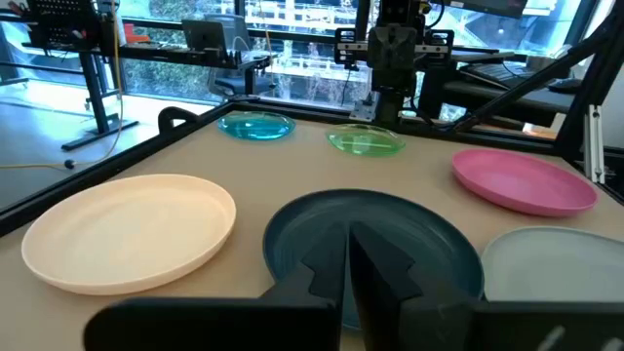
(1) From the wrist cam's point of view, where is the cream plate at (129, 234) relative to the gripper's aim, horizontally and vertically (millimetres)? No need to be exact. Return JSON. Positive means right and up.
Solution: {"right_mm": -200, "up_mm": -107}
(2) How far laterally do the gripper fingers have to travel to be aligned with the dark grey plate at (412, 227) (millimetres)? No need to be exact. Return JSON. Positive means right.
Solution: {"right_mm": 94}
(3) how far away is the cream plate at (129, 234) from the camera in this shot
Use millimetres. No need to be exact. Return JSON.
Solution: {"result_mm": 319}
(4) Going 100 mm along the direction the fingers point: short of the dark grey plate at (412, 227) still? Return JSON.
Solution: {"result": true}
